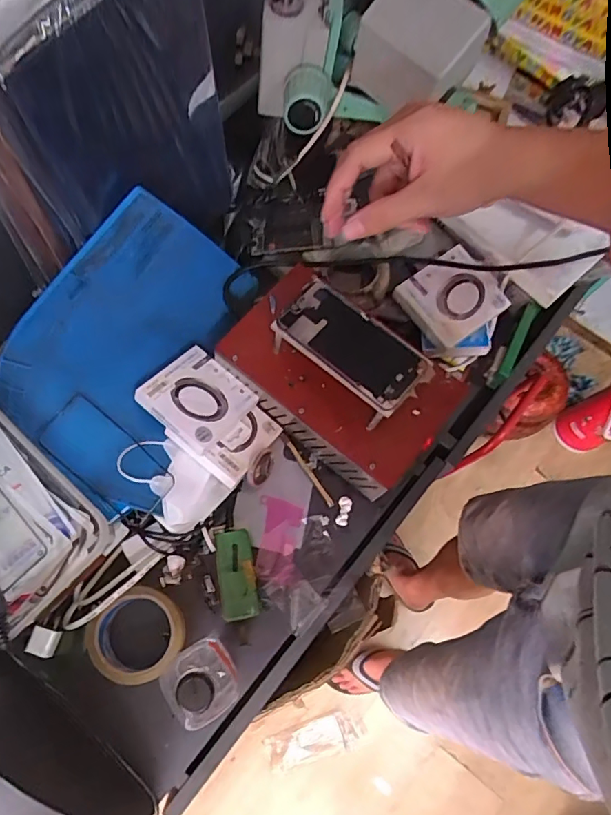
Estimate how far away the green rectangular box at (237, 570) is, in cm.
57.2
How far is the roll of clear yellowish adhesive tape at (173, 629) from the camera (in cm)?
54.8
